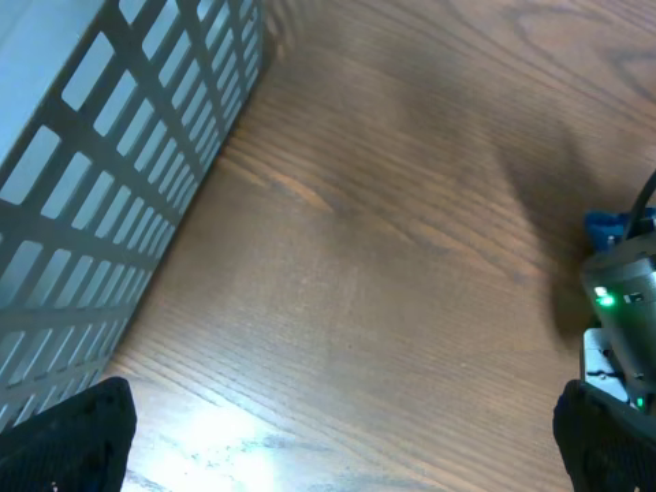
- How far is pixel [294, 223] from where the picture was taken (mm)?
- 377 millimetres
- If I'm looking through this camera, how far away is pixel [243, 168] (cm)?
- 38.1 centimetres
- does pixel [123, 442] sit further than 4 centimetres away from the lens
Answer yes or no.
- yes
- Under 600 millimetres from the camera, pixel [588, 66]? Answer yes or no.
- yes
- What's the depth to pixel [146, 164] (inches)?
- 9.7 inches
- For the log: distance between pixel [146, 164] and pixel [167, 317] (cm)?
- 15.5 centimetres
